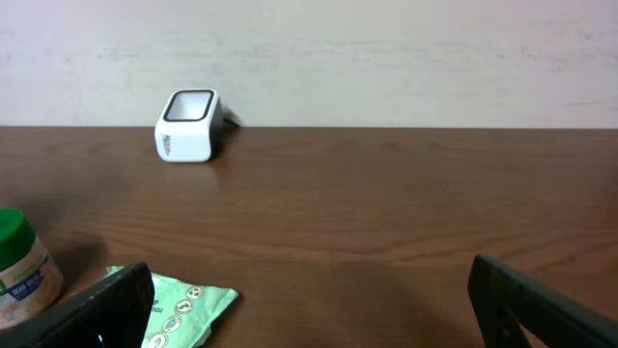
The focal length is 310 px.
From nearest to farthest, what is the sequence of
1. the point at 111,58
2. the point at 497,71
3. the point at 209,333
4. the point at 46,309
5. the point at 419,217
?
1. the point at 209,333
2. the point at 46,309
3. the point at 419,217
4. the point at 497,71
5. the point at 111,58

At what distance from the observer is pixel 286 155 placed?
0.51 meters

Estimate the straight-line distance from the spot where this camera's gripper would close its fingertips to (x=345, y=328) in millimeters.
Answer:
188

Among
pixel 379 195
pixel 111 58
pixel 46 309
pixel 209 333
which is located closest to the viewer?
pixel 209 333

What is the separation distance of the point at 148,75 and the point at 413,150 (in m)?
0.50

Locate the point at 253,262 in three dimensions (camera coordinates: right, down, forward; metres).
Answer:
(-0.054, 0.091, 0.319)

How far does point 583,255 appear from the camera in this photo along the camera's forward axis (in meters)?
0.31

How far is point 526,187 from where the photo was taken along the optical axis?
1.366 ft

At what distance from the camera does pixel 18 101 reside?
0.64 m

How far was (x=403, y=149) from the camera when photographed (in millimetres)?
516

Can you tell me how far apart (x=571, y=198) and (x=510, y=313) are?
42.2cm

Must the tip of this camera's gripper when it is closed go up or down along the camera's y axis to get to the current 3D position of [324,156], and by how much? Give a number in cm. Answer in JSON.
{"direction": "up", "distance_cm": 6.2}

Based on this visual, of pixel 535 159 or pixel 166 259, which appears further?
pixel 535 159

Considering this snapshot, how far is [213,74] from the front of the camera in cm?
57.3

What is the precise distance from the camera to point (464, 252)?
321mm

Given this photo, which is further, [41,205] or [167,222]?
[41,205]

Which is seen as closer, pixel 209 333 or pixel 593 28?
pixel 209 333

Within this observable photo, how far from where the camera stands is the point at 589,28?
47.9 cm

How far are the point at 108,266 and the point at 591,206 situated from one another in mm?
556

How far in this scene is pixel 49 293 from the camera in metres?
0.28

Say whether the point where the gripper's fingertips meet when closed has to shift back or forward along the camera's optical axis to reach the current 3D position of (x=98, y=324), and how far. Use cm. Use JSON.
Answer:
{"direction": "back", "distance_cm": 2.4}

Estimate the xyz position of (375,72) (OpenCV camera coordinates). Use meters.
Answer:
(0.120, -0.173, 0.543)

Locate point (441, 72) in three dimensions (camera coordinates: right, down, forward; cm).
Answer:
(23.1, -17.0, 53.2)

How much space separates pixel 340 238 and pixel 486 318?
260 millimetres

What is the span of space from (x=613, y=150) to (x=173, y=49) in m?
0.75

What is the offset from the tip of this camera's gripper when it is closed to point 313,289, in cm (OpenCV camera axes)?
(0.7, 7.3, 19.4)

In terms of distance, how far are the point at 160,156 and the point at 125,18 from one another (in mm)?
251
